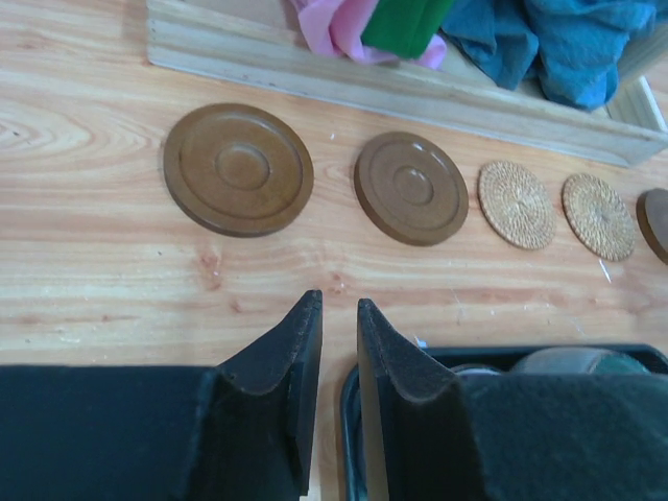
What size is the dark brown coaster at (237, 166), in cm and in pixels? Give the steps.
Actual size ≈ 10.8 cm
Opposite edges: (164, 170), (312, 170)
Apparent size = 312 − 164 = 148 px
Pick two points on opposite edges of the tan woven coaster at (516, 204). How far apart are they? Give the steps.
Actual size ≈ 9.6 cm
Opposite edges: (498, 162), (534, 249)
Apparent size = √((534 − 498)² + (249 − 162)²) = 94 px
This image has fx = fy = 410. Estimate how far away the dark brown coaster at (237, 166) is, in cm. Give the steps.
Depth = focal length × actual size ÷ apparent size = 410 × 10.8 ÷ 148 = 29.9 cm
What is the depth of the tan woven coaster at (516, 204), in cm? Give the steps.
Depth = focal length × actual size ÷ apparent size = 410 × 9.6 ÷ 94 = 41.9 cm
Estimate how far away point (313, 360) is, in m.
0.121
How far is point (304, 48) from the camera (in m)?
0.309
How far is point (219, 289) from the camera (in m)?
0.271
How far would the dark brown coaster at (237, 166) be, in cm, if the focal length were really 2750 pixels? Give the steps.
Depth = focal length × actual size ÷ apparent size = 2750 × 10.8 ÷ 148 = 200.7 cm
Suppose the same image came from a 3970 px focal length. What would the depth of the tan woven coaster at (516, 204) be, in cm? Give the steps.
Depth = focal length × actual size ÷ apparent size = 3970 × 9.6 ÷ 94 = 405.4 cm
